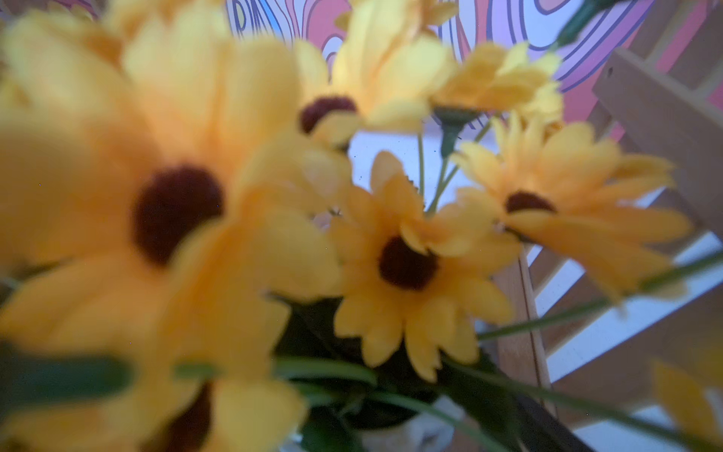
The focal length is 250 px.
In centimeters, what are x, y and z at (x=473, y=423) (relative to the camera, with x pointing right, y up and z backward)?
(4.8, -7.1, -9.8)

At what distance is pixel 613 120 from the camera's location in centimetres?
13.4

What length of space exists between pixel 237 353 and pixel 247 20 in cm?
57.9

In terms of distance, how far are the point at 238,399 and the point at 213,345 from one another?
0.012 metres

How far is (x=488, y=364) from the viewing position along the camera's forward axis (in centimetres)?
8.7

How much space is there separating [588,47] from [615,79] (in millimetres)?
306

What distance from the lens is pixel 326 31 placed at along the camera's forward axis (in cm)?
43.0

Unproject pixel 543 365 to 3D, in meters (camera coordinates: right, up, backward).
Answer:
(0.114, -0.077, -0.148)

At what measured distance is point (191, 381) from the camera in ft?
0.158

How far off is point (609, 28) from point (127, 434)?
1.716ft

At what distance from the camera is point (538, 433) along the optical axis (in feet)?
0.214

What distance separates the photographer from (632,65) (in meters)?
0.119

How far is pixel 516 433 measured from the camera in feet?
0.241

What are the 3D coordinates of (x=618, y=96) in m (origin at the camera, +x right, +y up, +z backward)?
(0.133, 0.059, -0.125)

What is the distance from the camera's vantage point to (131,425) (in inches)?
1.73

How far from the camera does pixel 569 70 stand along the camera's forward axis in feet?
1.144

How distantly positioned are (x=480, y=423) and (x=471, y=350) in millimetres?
25
